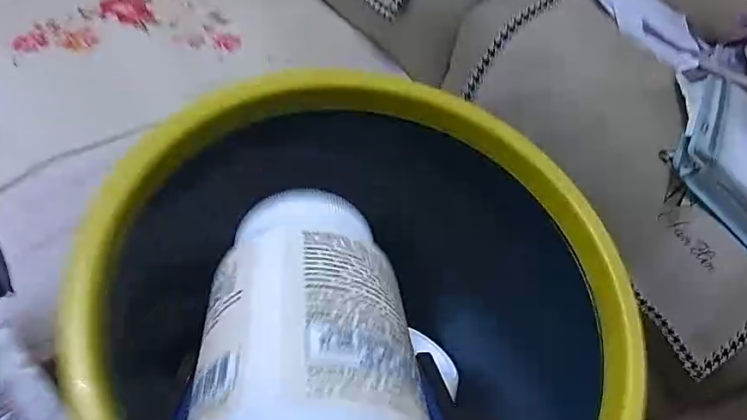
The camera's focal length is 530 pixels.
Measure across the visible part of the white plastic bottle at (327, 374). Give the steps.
True size ~ 4.3 cm
Endpoints: (190, 406), (413, 355)
Apparent size = sqrt((413 - 190)**2 + (406 - 355)**2) = 229 px
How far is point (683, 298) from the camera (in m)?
0.621
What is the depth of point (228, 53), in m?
0.936
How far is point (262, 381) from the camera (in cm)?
8.8
